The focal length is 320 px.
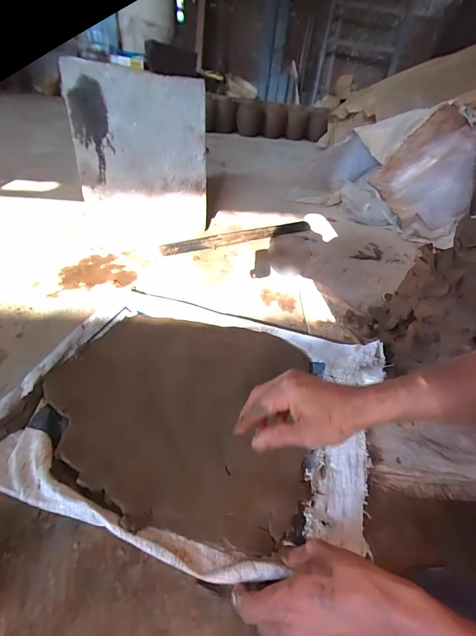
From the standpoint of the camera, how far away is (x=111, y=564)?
33.5cm

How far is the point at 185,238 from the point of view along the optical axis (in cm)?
106.1

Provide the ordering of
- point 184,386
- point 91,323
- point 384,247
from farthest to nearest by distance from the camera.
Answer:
point 384,247
point 91,323
point 184,386

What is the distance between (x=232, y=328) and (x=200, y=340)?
0.081m

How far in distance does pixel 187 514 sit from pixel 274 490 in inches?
4.42

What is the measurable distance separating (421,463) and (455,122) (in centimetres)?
134.9

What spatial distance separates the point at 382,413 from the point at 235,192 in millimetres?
1339

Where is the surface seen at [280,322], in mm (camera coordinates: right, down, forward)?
(99, 9, 729)

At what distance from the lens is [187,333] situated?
0.635m

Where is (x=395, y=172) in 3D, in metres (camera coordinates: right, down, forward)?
(0.664, -0.616, 1.335)

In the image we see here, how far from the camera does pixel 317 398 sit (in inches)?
13.42

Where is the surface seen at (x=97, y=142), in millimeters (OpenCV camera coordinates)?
(-364, -453, 817)

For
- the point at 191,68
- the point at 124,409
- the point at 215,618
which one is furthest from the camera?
the point at 191,68

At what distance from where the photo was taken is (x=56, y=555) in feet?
1.100

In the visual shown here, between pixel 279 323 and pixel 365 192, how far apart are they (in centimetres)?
97.0

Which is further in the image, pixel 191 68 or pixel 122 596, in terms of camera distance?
pixel 191 68

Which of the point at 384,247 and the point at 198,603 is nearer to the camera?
the point at 198,603

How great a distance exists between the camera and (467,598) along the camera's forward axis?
1.020ft

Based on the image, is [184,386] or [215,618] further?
[184,386]

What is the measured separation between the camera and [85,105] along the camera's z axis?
0.756m

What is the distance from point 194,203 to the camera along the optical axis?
38.61 inches

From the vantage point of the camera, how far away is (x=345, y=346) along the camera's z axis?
2.076 ft

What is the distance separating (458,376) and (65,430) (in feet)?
1.609
